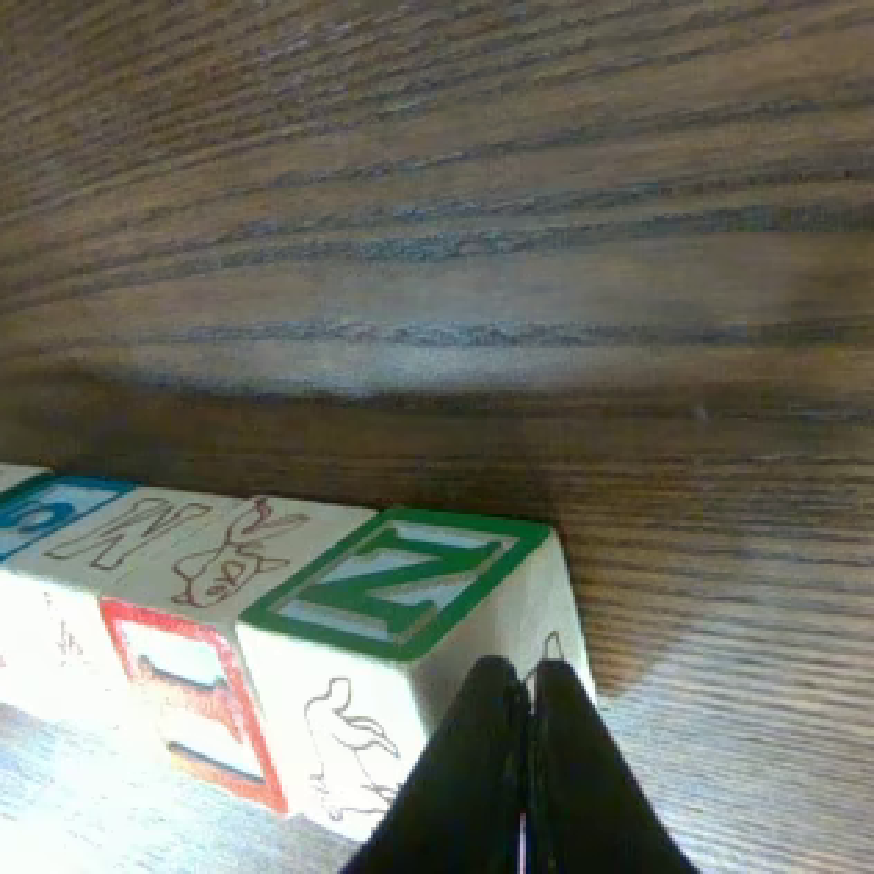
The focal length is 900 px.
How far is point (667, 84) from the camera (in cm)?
8.8
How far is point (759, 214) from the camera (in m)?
0.088
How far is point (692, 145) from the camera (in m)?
0.089
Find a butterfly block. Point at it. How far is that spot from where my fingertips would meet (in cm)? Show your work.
Where the fingertips would meet: pixel (515, 703), depth ≈ 9.5 cm
Butterfly block: pixel (435, 593), depth ≈ 10.7 cm
Ahead = object depth - fingertip depth = 10.7 - 9.5 = 1.2 cm
Right of the fingertips ≈ -1.0 cm
Down from the fingertips ≈ -0.9 cm
Total distance = √(ahead² + right² + down²) = √(1.2² + (-1.0)² + (-0.9)²) = 1.8 cm
